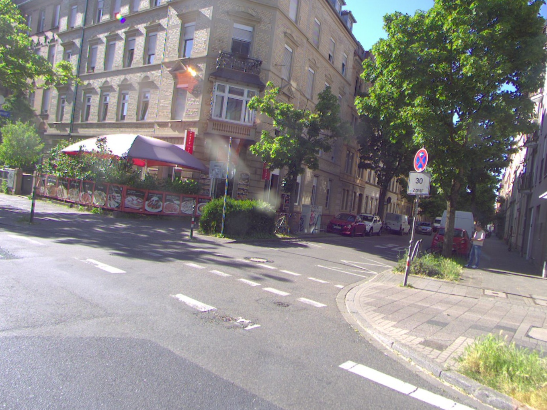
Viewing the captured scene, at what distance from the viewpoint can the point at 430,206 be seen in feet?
206

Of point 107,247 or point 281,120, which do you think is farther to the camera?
point 281,120

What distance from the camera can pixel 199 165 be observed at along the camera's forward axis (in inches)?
834

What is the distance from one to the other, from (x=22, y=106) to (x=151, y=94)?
43.4ft

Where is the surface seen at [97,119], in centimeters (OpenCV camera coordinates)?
(-1252, -591, 2996)

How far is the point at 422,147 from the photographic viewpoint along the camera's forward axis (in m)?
11.9

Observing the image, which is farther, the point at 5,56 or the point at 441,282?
the point at 5,56

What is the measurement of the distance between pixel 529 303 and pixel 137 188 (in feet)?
47.0

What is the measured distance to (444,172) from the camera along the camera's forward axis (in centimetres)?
1402

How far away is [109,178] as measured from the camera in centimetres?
1734

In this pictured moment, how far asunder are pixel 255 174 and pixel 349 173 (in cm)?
1681

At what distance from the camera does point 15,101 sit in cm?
3243

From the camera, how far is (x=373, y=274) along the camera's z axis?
35.1 ft

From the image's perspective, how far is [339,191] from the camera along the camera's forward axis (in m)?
35.7

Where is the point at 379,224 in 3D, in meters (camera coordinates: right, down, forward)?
(8.31, 1.45, 30.32)

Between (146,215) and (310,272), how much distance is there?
10784 mm

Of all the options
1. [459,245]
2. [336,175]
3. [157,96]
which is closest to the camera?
[459,245]

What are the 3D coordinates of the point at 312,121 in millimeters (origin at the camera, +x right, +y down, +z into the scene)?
(1846, -3712, 18225)

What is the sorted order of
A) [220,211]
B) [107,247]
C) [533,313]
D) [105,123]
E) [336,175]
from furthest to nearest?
[336,175] → [105,123] → [220,211] → [107,247] → [533,313]

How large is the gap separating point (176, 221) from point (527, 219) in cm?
2096

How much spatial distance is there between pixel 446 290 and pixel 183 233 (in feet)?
29.6

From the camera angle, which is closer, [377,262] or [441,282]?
[441,282]

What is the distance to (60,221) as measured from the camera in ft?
44.9
